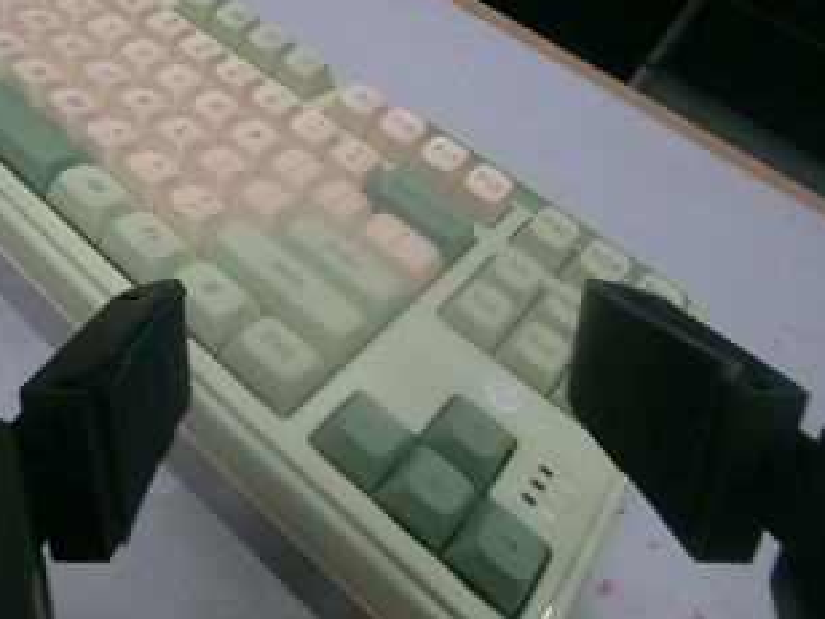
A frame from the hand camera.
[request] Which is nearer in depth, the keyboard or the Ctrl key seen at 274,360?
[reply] the Ctrl key
